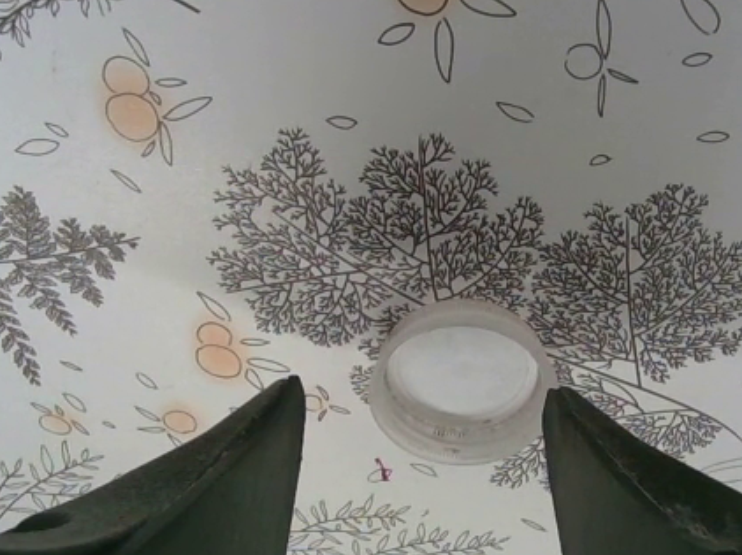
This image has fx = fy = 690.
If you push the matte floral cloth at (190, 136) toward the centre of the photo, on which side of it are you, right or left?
left
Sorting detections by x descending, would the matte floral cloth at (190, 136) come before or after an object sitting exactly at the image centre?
after
